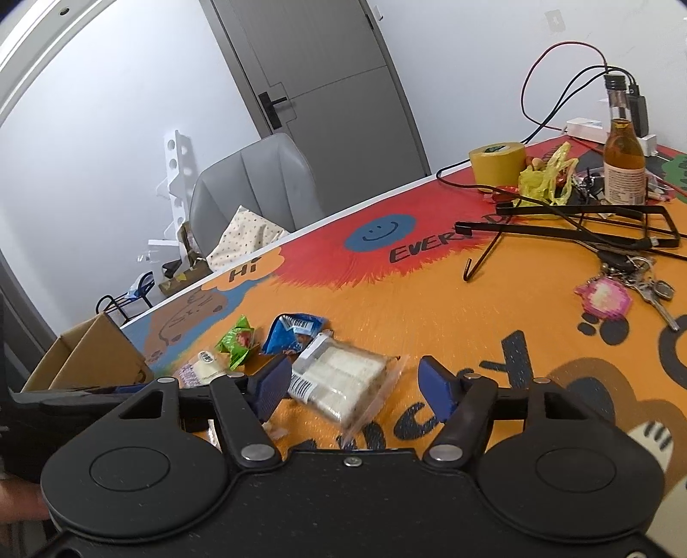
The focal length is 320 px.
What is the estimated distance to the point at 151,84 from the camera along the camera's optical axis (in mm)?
1361

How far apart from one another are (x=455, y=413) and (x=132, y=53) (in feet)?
7.521

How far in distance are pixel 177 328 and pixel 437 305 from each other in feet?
1.172

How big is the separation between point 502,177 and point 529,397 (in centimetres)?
35.4

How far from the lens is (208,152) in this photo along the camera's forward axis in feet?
5.437

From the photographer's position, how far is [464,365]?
0.198m

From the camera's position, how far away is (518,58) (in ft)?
2.085

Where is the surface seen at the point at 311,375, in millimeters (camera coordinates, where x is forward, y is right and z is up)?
(204, -27, -60)

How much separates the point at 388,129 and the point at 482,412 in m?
1.967

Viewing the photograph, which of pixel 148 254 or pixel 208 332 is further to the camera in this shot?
pixel 148 254

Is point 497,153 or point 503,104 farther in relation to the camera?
point 503,104

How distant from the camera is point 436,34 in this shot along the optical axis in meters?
0.947

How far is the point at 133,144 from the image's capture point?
1.507 m

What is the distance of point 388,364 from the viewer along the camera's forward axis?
7.96 inches

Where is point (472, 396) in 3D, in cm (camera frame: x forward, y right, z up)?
(8.1, 3.3, -3.1)

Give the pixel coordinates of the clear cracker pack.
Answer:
(338, 381)

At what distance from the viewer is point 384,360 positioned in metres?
0.204

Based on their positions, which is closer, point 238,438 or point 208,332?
point 238,438
